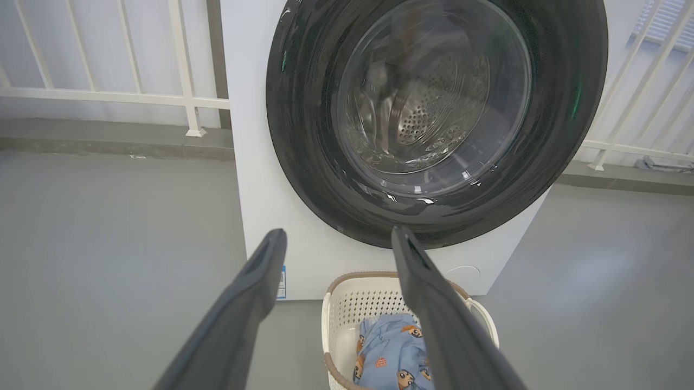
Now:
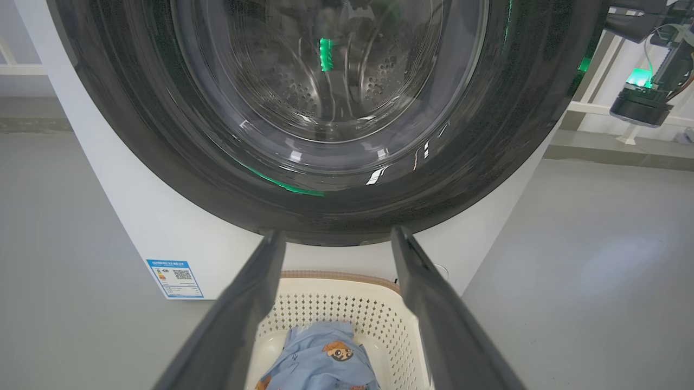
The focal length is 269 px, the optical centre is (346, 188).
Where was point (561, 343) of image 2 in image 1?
[564, 328]
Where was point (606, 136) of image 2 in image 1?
[579, 163]
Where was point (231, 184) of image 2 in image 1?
[350, 203]
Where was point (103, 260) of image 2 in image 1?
[179, 271]
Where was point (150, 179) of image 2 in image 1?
[283, 199]
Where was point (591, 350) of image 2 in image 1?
[587, 333]
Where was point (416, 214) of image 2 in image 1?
[472, 225]
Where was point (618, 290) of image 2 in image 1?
[601, 289]
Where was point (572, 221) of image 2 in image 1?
[559, 235]
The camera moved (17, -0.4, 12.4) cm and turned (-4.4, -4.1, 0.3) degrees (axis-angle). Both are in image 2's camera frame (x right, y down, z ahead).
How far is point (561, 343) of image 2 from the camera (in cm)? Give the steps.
Same point in image 1: (564, 328)
Lens distortion: too large to triangulate
Depth by eye ≈ 49.2 cm
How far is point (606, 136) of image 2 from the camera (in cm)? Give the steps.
Same point in image 1: (579, 163)
Lens distortion: too large to triangulate
Depth by eye ≈ 130.7 cm
